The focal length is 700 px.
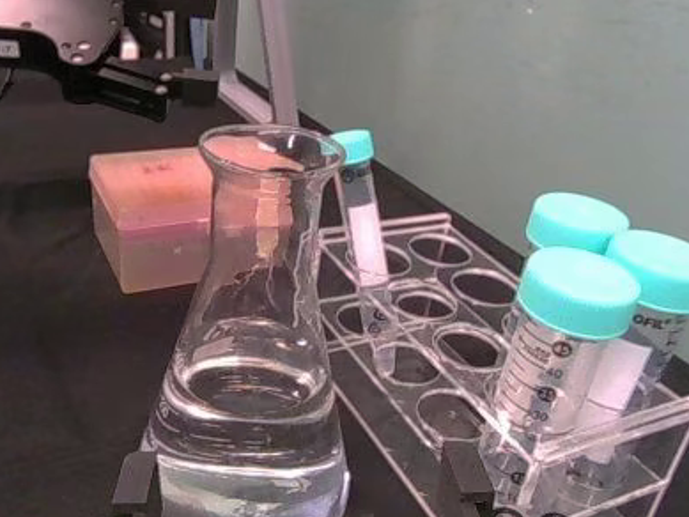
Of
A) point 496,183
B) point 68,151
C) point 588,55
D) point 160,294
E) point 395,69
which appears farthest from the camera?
point 395,69

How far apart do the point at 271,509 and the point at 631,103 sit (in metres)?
0.717

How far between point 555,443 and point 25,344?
0.254m

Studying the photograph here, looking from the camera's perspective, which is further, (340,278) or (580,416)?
(340,278)

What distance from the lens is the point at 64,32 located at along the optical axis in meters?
0.320

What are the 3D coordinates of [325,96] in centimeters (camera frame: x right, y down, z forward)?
(-3.9, -31.5, 134.4)

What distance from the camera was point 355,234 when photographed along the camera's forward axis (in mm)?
315

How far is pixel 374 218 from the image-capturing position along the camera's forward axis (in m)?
0.316

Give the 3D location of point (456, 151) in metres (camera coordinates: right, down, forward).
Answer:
(0.166, -0.163, 1.072)

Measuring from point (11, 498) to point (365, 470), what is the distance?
146mm

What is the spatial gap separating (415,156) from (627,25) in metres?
0.420

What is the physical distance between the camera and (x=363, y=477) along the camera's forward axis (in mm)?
304

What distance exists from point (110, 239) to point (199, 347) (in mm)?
192

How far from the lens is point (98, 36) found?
1.065 ft

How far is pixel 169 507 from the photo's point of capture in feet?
0.805

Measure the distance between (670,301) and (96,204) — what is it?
0.321m

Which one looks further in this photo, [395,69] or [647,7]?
[395,69]

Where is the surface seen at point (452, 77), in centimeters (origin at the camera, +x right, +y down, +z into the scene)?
(15.8, -26.9, 104.3)

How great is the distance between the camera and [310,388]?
245 mm

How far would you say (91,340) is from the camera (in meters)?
0.353

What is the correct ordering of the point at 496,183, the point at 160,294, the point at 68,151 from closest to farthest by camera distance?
the point at 160,294, the point at 68,151, the point at 496,183

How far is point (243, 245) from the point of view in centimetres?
21.1

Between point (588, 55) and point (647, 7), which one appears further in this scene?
point (588, 55)
